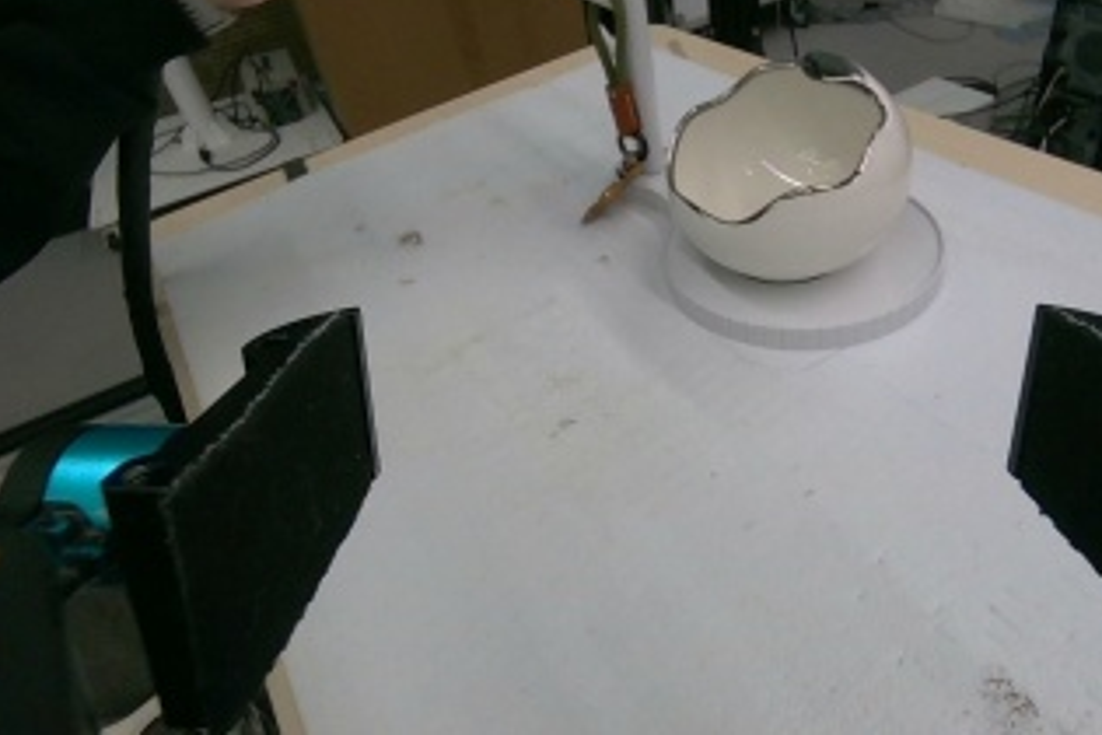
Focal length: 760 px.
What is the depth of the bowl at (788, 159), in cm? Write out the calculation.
True size ≈ 13.1 cm
Edge pixels: (669, 166), (907, 166)
Size in the image = 907 - 669 = 238 px
Distance = focal length × true size / size in the image = 760 × 13.1 / 238 = 41.8 cm
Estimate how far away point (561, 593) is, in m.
0.322
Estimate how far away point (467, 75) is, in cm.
202.7
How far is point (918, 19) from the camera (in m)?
2.509
